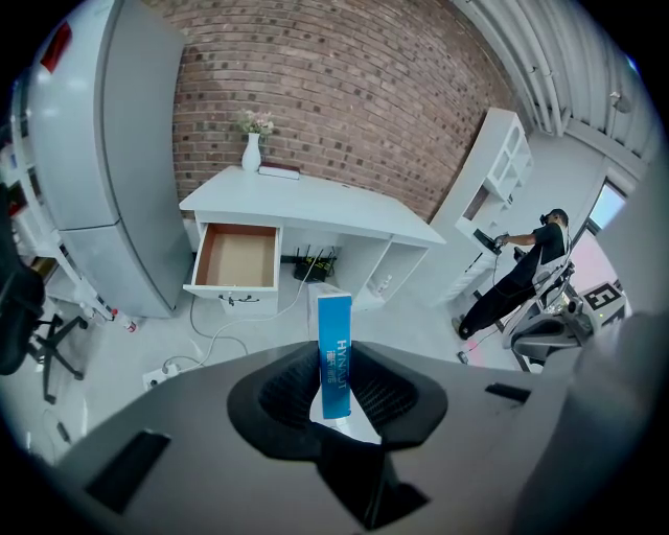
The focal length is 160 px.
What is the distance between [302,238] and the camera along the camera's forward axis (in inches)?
47.49

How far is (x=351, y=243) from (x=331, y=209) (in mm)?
575

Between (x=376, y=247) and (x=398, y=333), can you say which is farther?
(x=398, y=333)

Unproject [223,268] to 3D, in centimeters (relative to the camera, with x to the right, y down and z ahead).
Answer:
(-46.7, 0.7, 60.0)

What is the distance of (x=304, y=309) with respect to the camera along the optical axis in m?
1.14

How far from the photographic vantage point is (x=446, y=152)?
42.09 inches

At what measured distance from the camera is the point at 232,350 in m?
0.79

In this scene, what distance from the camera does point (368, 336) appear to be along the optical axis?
44.15 inches

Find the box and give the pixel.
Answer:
[336,335]

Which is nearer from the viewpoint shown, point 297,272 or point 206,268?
point 206,268

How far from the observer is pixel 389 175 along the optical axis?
1146 millimetres

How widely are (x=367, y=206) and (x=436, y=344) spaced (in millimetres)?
1352

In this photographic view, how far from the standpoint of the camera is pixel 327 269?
1.47 m

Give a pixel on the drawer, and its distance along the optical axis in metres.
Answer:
[237,257], 0.641 metres

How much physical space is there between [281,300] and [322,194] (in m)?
0.79

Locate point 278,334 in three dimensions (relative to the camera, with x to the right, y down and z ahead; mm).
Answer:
(-350, 445, 952)

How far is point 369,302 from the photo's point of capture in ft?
4.12

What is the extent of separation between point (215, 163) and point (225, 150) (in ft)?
0.34

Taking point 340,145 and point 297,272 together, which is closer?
point 340,145
